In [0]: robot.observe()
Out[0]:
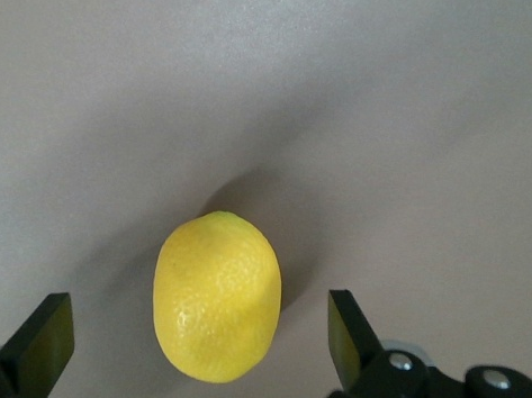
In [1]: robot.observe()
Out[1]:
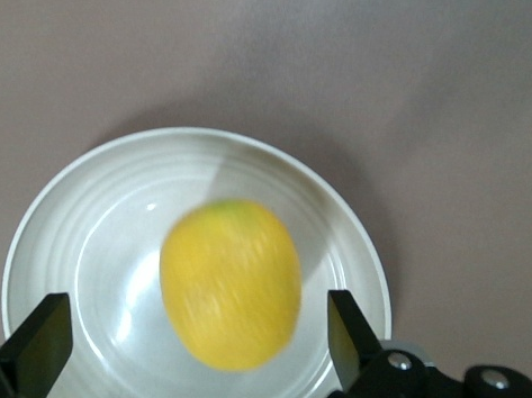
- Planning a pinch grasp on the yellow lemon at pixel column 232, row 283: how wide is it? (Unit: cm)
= 6.4
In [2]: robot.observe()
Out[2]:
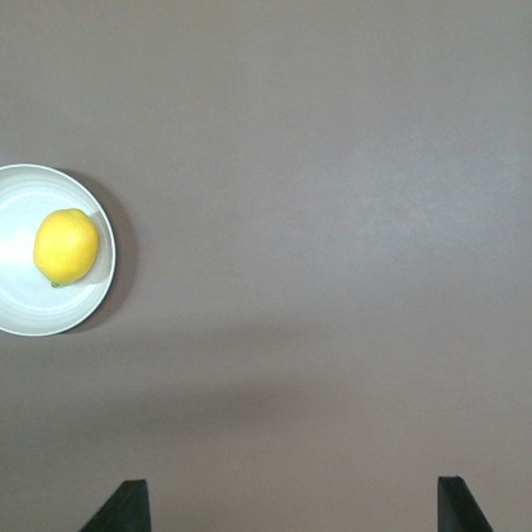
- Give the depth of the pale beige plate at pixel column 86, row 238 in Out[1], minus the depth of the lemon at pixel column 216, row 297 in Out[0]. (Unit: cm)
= 5.3
